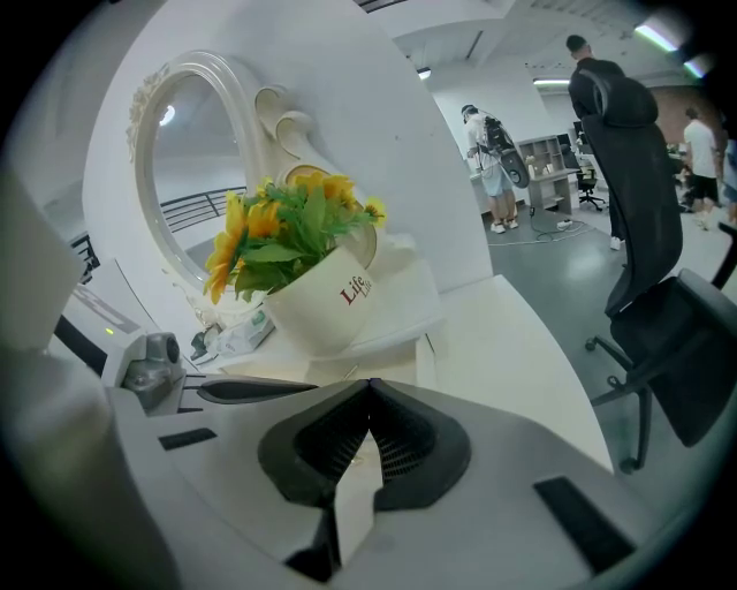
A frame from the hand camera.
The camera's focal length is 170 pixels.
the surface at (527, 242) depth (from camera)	1639 millimetres
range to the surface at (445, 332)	226 millimetres
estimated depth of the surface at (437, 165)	201 millimetres
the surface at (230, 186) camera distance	3125 millimetres
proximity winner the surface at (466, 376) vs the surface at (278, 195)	the surface at (278, 195)
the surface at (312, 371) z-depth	200 millimetres
